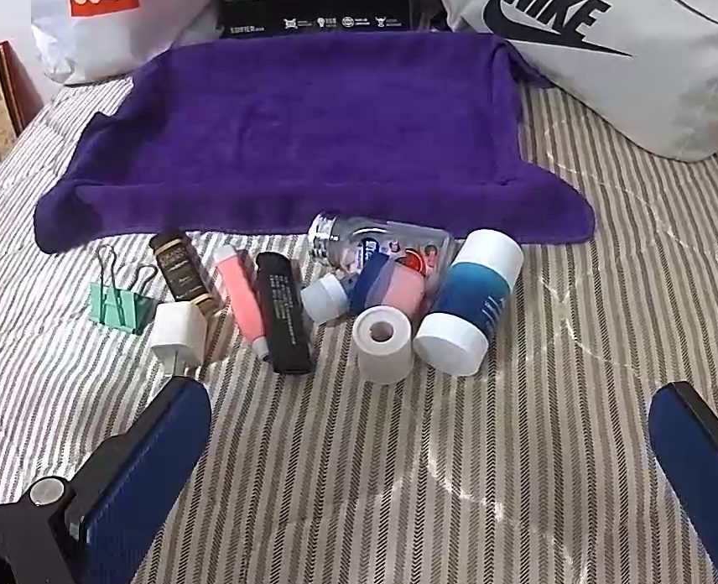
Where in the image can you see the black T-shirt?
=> not in frame
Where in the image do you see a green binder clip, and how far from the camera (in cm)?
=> (119, 304), 30.7 centimetres
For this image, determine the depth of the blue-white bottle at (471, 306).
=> ~25.1 centimetres
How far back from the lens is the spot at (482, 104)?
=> ~38.5 centimetres
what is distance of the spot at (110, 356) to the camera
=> ~29.9 centimetres
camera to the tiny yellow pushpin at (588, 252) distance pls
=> no tiny yellow pushpin in view
